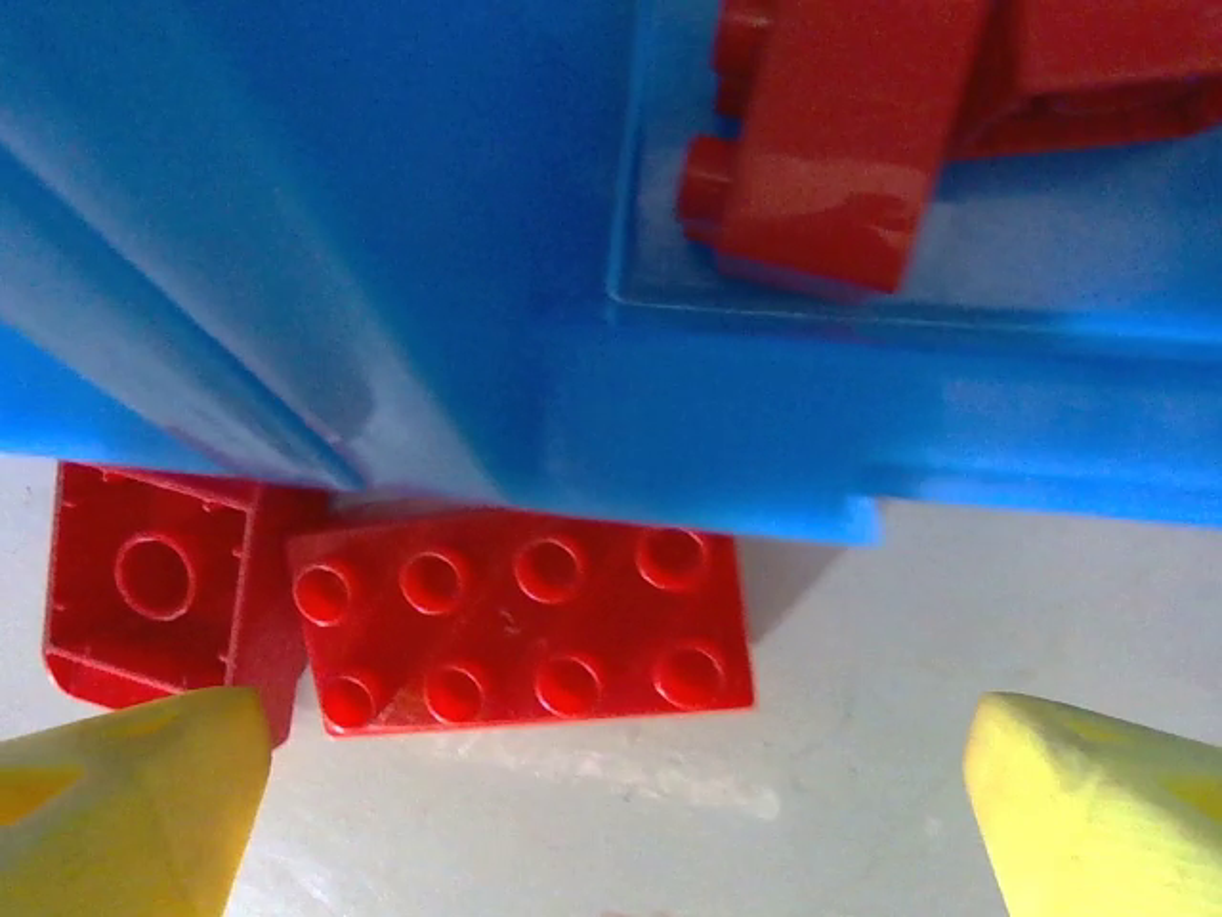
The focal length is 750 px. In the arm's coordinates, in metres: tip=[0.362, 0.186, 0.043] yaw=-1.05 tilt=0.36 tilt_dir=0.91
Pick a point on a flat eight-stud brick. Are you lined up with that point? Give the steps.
Flat eight-stud brick: pixel (526, 627)
Where the gripper would land: (624, 703)
Error right in the picture ≈ -0.013 m
Error up in the picture ≈ 0.010 m
Picture right, in the arm's axes = (cos(yaw), sin(yaw)) = (cos(-1.05), sin(-1.05)) = (0.498, -0.867)
Picture up, in the arm's axes = (-sin(yaw), cos(yaw)) = (0.867, 0.498)
Move = error right · picture right + error up · picture up = -0.013 · (0.498, -0.867) + 0.010 · (0.867, 0.498) = (0.002, 0.016) m
Goal = tip + move = (0.362, 0.186) + (0.002, 0.016) = (0.364, 0.202) m
Length of the move = √(0.002² + 0.016²) = 0.016 m
Lined up (within 0.02 m)? 0.016 < 0.02, so yes
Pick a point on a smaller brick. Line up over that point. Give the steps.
Smaller brick: pixel (163, 593)
Where the gripper would land: (624, 703)
Error right in the picture ≈ -0.068 m
Error up in the picture ≈ 0.012 m
Picture right, in the arm's axes = (cos(yaw), sin(yaw)) = (cos(-1.05), sin(-1.05)) = (0.498, -0.867)
Picture up, in the arm's axes = (-sin(yaw), cos(yaw)) = (0.867, 0.498)
Move = error right · picture right + error up · picture up = -0.068 · (0.498, -0.867) + 0.012 · (0.867, 0.498) = (-0.023, 0.065) m
Goal = tip + move = (0.362, 0.186) + (-0.023, 0.065) = (0.339, 0.251) m
Length of the move = √((-0.023)² + 0.065²) = 0.069 m
Lined up before the move (within 0.02 m)? 0.069 ≥ 0.02, so no
